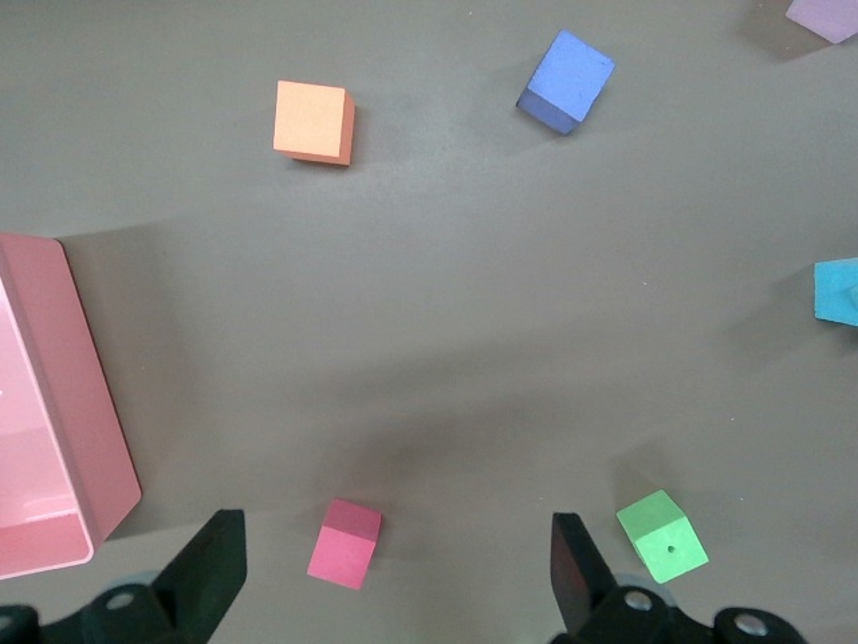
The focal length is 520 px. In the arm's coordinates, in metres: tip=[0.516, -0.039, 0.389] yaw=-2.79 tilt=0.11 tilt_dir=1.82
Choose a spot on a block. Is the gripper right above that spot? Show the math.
Block: pixel (570, 77)
Spot straight below the gripper: (427, 314)
Gap right in the image ≈ 0.134 m
Gap up in the image ≈ 0.221 m
Image right, in the arm's axes = (cos(yaw), sin(yaw)) = (cos(-2.79), sin(-2.79)) = (-0.939, -0.344)
Image up, in the arm's axes = (-sin(yaw), cos(yaw)) = (0.344, -0.939)
Move = gap right × image right + gap up × image up = 0.134 × (-0.939, -0.344) + 0.221 × (0.344, -0.939) = (-0.050, -0.254) m
New position = tip + move = (0.516, -0.039) + (-0.050, -0.254) = (0.466, -0.293) m
Length of the move = √((-0.050)² + (-0.254)²) = 0.259 m
Lined up (within 0.02 m)? 0.259 ≥ 0.02, so no
